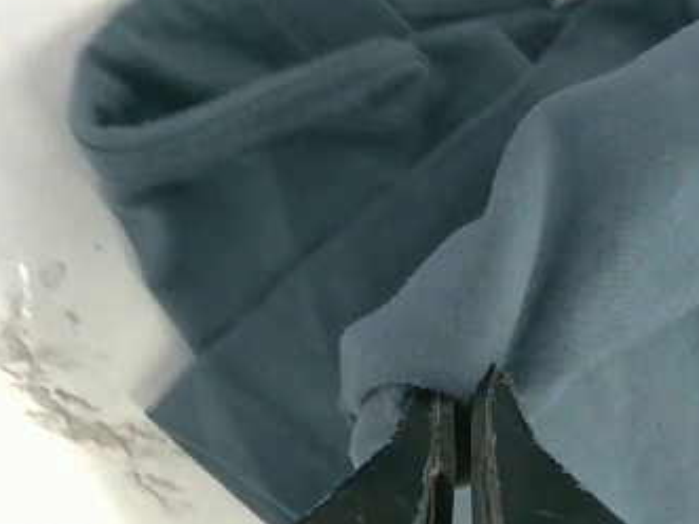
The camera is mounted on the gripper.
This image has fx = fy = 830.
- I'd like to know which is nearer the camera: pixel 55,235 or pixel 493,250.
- Pixel 493,250, by the look of it.
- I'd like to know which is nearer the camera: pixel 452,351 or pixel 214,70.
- Pixel 452,351, by the look of it.
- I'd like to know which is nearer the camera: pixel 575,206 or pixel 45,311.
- Pixel 575,206, by the look of it.
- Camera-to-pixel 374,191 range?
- 217 mm from the camera.
